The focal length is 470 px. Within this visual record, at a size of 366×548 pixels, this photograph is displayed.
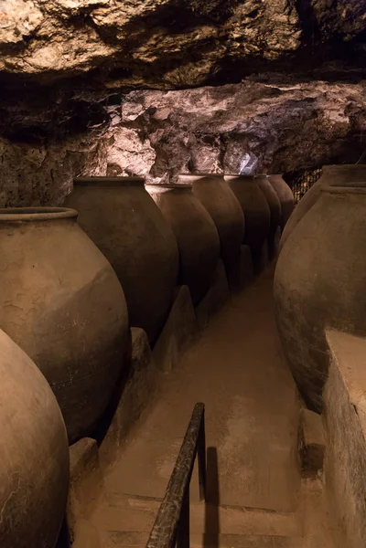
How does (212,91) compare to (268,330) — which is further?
(212,91)

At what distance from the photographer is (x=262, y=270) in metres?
5.46

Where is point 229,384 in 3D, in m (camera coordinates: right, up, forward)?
(0.29, -0.68, 2.93)

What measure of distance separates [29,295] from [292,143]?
19.6 ft

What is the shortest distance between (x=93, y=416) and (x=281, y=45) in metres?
2.07

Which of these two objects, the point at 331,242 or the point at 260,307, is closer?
the point at 331,242

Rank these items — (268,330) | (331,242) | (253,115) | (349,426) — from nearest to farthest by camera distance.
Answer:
(349,426), (331,242), (268,330), (253,115)

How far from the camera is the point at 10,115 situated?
3.01 metres

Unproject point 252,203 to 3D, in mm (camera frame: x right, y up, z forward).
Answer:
(697, 716, 4781)

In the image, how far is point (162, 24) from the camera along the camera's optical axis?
2.39m

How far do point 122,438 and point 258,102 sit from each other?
4.08 metres

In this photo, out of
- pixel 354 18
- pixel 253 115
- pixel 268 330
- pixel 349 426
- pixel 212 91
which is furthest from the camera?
pixel 253 115

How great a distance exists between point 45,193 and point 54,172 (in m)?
0.17

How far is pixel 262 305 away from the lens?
429cm

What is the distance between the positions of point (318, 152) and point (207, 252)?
4171 mm

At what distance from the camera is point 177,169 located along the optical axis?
5812mm

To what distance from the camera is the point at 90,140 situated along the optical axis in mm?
3754

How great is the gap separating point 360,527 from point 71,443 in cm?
108

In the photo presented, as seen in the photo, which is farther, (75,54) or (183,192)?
(183,192)

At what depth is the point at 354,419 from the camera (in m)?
1.39

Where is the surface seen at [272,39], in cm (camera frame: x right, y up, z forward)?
(46, 122, 245)

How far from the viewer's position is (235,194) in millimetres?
4762

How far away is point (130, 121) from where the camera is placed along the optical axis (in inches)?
181
